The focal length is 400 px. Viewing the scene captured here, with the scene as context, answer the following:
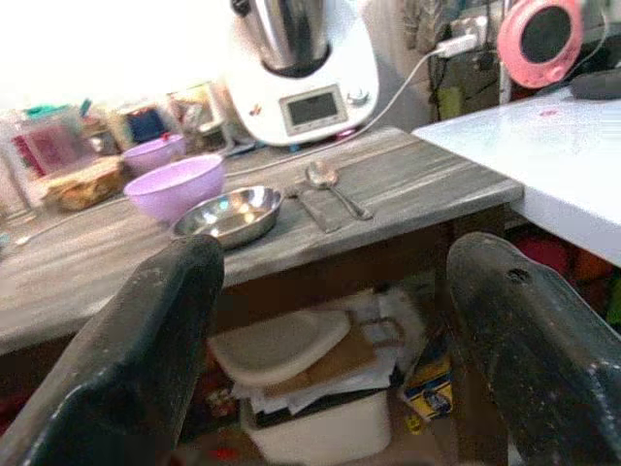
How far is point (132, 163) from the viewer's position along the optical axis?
0.85 metres

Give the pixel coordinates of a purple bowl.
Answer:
[176,183]

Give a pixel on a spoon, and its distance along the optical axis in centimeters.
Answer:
(329, 183), 54.1 centimeters

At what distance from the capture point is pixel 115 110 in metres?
0.91

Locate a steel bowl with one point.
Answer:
[227,214]

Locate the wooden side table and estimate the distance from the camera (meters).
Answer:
(427, 183), 0.482 meters

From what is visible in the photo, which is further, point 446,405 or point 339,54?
point 446,405

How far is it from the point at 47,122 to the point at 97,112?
0.12m

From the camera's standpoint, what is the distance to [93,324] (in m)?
0.06

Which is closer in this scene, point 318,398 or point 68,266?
point 68,266

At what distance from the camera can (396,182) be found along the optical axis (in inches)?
20.14

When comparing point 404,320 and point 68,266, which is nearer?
point 68,266

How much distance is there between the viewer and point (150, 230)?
0.56 m

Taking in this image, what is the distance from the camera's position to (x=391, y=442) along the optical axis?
3.236 ft

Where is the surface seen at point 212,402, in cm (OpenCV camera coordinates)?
(-27.4, 45.9, 107.2)

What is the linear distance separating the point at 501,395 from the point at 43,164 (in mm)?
982

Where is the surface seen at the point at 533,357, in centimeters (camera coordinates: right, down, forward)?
(3.6, 2.0, 6.5)

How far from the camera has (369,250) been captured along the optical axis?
16.53 inches

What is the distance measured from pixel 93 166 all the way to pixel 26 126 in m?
0.16

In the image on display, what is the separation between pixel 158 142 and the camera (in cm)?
93.1
